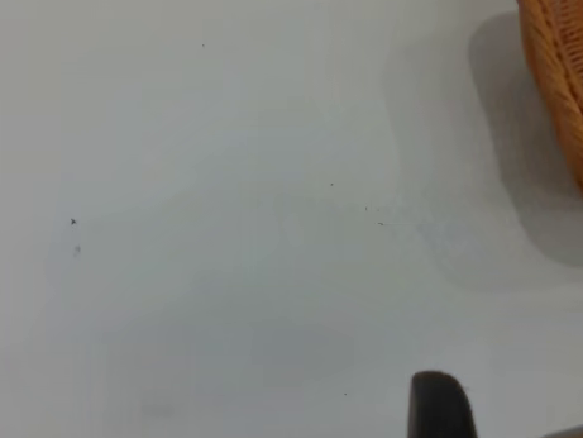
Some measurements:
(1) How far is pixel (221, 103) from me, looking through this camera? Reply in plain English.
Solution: It's about 20.3 in away.
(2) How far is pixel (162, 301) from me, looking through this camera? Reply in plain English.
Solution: It's about 17.1 in away.
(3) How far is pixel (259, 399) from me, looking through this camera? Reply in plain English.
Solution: It's about 15.7 in away.
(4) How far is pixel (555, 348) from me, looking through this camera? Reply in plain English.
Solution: It's about 16.1 in away.
